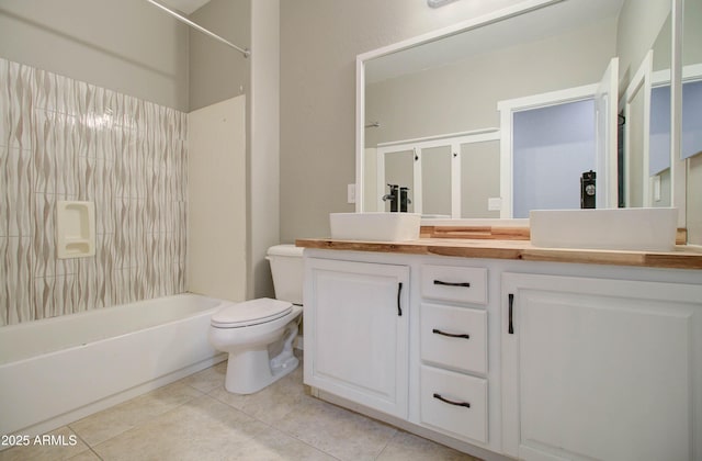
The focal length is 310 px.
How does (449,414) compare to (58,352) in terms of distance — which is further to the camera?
(58,352)

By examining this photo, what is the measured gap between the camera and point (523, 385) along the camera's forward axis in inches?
40.0

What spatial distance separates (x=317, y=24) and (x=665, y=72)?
6.15ft

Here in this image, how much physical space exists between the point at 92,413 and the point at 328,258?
4.39 feet

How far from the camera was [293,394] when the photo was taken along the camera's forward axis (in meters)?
1.67

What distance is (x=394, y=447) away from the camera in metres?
1.28

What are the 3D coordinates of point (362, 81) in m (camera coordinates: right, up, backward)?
(0.07, 0.91, -1.92)

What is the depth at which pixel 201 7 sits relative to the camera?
2.51 m

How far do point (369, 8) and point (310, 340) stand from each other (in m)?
1.95

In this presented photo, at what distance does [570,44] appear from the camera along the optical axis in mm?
1348

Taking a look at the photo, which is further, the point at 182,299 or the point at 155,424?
the point at 182,299

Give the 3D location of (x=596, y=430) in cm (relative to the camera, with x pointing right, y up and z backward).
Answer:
(72, -59, -92)

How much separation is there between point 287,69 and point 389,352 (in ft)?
6.72

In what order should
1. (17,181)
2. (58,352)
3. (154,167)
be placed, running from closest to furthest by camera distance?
(58,352), (17,181), (154,167)

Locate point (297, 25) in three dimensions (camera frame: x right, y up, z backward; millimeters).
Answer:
(-377, 1451, -2221)

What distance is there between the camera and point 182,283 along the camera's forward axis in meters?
2.58

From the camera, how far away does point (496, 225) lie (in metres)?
1.51

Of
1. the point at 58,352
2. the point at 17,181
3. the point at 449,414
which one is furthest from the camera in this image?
the point at 17,181

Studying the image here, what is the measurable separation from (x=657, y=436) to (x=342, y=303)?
1.06 metres

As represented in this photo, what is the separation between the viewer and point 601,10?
130 centimetres

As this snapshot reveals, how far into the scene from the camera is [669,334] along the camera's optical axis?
0.84 metres

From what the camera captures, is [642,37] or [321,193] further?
[321,193]

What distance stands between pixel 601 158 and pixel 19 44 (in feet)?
9.96
